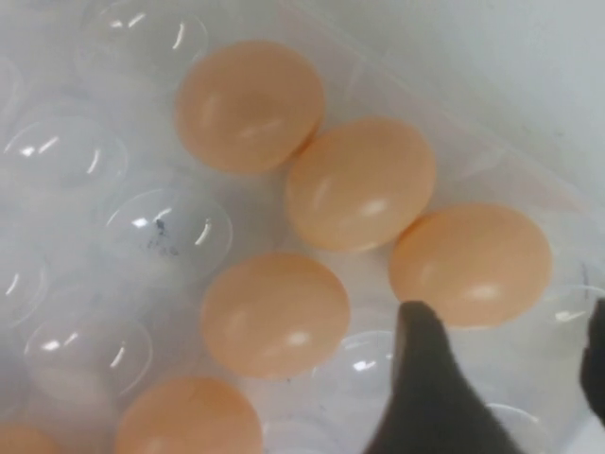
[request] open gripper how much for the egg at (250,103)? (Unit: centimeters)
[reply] About 5.3 centimeters across.
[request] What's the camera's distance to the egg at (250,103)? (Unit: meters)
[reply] I'd say 0.189 meters.
